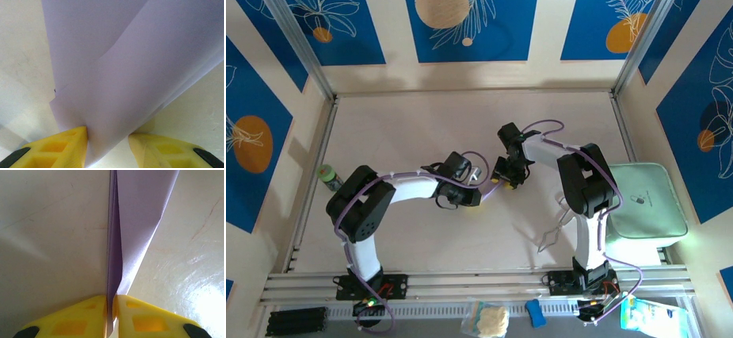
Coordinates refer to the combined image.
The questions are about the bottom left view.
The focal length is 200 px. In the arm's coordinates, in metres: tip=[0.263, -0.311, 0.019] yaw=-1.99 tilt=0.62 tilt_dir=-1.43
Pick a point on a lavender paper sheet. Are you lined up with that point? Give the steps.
Lavender paper sheet: pixel (140, 198)
Going straight down, the gripper lands at: (107, 302)
Gap right in the picture ≈ 0.018 m
Gap up in the picture ≈ 0.050 m
Picture right, in the arm's axes = (cos(yaw), sin(yaw)) = (cos(-1.99), sin(-1.99)) = (-0.407, -0.913)
Picture up, in the arm's axes = (-sin(yaw), cos(yaw)) = (0.913, -0.407)
Move = gap right * picture right + gap up * picture up = 0.018 * (-0.407, -0.913) + 0.050 * (0.913, -0.407) = (0.038, -0.037) m
Target = tip + move = (0.263, -0.311) + (0.038, -0.037) = (0.301, -0.348) m
Distance to move = sqrt(0.038^2 + (-0.037)^2) = 0.053 m
Lined up (within 0.02 m)? 0.053 >= 0.02, so no
